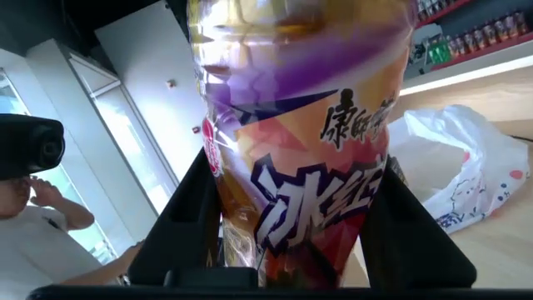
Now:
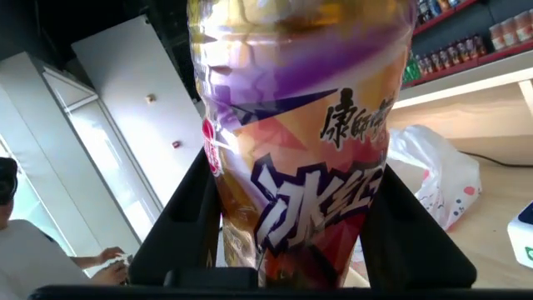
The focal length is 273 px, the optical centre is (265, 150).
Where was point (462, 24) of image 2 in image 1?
[502, 0]
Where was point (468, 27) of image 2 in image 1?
[509, 3]
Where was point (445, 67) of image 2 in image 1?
[479, 48]
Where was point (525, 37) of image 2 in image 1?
out of view
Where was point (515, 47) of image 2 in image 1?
out of view
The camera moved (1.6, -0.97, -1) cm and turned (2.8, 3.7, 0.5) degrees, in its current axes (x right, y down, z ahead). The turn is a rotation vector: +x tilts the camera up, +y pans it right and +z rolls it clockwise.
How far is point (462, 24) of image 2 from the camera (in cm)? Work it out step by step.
Same point in image 1: (502, 0)
Lens distortion: small
Without the rotation = (502, 0) rotated by (-2.8, -3.7, -0.5) degrees = (466, 22)
Parallax in x = 466 - 462 = 4 px, too small to triangulate
Depth ≈ 201.8 cm
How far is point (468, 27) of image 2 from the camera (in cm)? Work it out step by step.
Same point in image 1: (509, 3)
Lens distortion: small
Without the rotation = (509, 3) rotated by (-2.8, -3.7, -0.5) degrees = (473, 25)
Parallax in x = 473 - 468 = 5 px, too small to triangulate
Depth ≈ 199.3 cm
